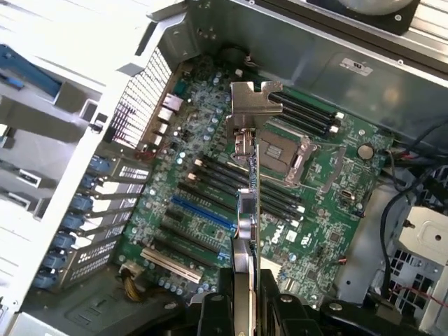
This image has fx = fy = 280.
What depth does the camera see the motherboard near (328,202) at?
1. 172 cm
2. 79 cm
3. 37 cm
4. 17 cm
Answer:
3
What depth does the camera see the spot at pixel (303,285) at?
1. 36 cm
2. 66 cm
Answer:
1
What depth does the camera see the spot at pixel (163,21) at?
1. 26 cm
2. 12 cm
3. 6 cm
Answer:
1
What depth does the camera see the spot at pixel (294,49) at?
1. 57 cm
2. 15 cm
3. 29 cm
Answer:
3
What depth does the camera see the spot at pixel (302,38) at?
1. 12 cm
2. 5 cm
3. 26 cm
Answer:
3
